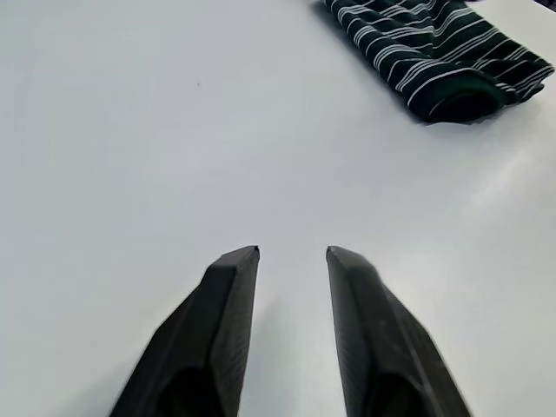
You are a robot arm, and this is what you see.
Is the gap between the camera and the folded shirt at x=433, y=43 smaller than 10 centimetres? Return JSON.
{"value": false}
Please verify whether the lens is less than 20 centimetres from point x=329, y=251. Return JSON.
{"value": true}
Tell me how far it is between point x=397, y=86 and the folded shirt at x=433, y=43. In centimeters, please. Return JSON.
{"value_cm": 9.2}
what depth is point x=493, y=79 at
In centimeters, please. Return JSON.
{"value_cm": 22.2}
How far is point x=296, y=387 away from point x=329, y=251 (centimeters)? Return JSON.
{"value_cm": 6.0}
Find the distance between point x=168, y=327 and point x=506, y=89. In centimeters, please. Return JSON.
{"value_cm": 30.9}
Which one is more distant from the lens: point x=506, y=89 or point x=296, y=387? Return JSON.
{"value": "point x=506, y=89"}
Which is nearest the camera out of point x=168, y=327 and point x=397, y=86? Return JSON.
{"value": "point x=168, y=327"}
